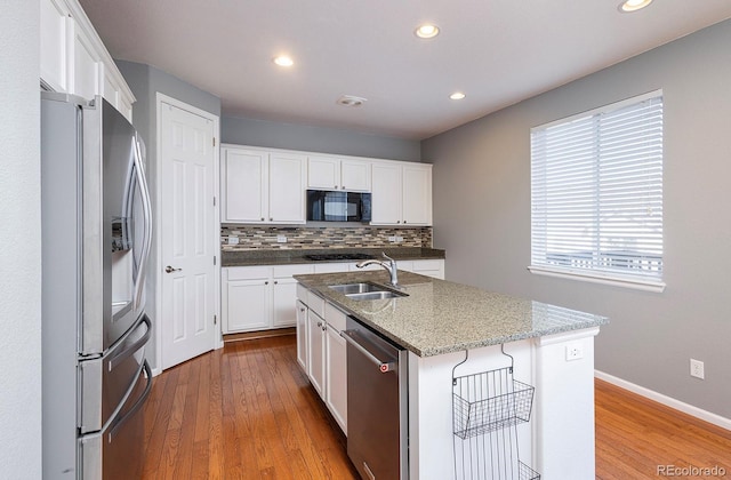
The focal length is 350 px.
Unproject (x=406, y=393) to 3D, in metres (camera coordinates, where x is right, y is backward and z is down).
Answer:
(0.15, -1.32, 0.58)

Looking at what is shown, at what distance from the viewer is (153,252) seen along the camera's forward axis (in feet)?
9.45

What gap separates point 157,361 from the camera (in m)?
2.90

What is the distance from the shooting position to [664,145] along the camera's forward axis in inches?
96.8

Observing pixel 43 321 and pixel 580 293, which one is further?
pixel 580 293

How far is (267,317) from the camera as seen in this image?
3.95 metres

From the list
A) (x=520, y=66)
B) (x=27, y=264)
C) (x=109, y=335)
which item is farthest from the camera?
(x=520, y=66)

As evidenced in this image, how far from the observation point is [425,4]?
2041 millimetres

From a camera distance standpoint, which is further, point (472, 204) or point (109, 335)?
point (472, 204)

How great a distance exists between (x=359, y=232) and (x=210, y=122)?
2367 mm

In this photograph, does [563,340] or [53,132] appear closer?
[53,132]

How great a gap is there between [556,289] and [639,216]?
0.93 m

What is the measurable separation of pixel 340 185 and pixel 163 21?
2579 mm

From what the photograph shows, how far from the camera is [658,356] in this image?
250cm

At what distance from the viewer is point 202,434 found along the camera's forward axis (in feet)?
6.85

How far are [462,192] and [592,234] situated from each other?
177cm

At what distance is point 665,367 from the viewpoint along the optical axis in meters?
2.46

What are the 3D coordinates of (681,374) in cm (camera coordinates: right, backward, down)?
(216, -237, 92)

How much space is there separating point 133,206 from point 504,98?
11.3 ft

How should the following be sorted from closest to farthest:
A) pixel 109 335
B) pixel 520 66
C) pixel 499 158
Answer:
pixel 109 335 < pixel 520 66 < pixel 499 158

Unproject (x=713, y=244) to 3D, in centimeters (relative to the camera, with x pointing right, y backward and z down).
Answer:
(222, -222, 3)

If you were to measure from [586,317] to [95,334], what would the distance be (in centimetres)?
193

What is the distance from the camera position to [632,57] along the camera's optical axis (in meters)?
2.64
